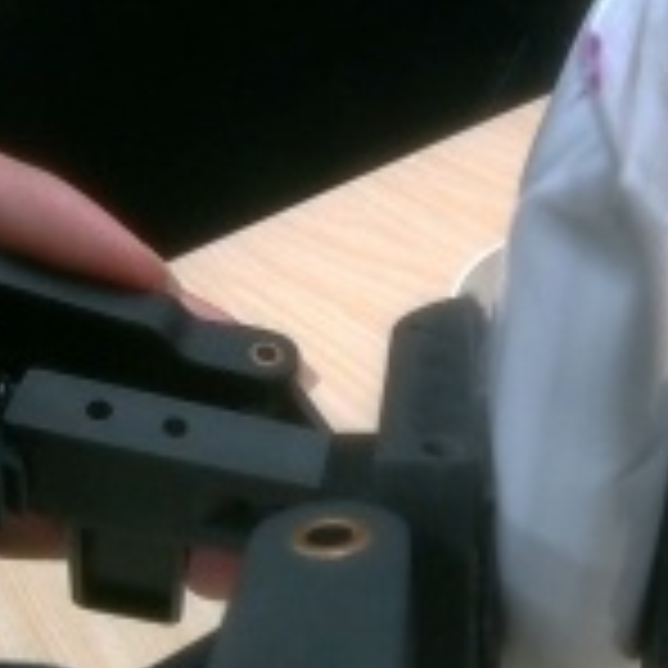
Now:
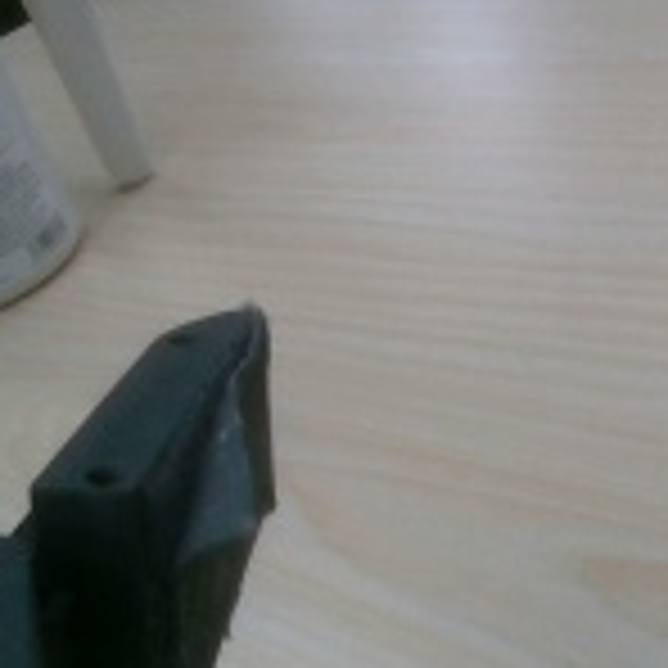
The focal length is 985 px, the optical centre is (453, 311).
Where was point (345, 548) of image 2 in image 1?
out of view
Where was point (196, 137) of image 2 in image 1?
out of view
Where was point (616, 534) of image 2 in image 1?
out of view
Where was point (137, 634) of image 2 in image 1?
on the gripper
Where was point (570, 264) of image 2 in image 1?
out of view
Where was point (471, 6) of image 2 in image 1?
out of view
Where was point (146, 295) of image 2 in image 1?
out of view
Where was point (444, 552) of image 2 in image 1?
out of view
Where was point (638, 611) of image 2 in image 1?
out of view
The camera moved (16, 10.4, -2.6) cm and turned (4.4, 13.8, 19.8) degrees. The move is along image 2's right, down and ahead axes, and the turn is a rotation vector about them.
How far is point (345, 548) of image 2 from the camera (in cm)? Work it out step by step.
Same point in image 1: out of view, so can't triangulate
Depth by eye ≈ 20.7 cm
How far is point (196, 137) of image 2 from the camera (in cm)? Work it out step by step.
Same point in image 1: out of view, so can't triangulate
Depth by eye ≈ 40.8 cm
